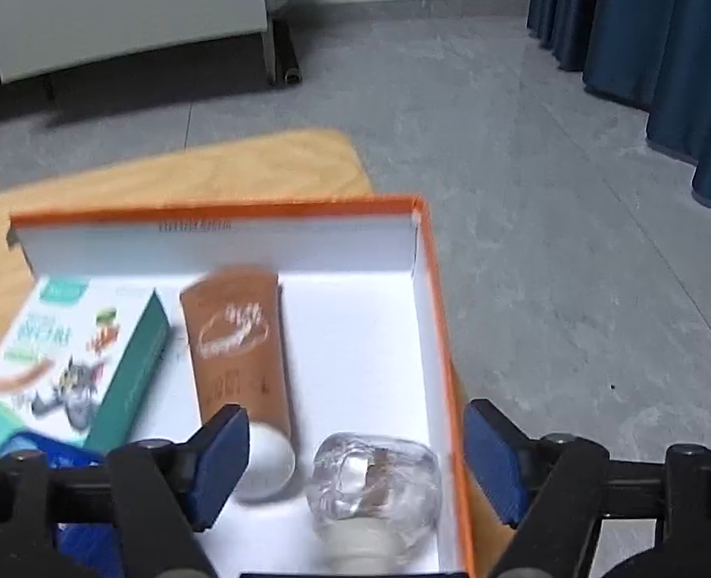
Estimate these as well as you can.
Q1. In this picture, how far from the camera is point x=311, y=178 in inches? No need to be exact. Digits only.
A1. 15

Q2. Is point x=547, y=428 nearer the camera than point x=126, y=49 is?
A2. Yes.

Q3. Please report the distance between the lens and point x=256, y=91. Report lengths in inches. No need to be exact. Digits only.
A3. 50

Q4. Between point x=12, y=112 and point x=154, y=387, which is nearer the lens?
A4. point x=154, y=387

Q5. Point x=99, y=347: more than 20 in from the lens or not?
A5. No.

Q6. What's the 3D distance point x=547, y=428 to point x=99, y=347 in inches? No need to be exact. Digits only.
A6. 22

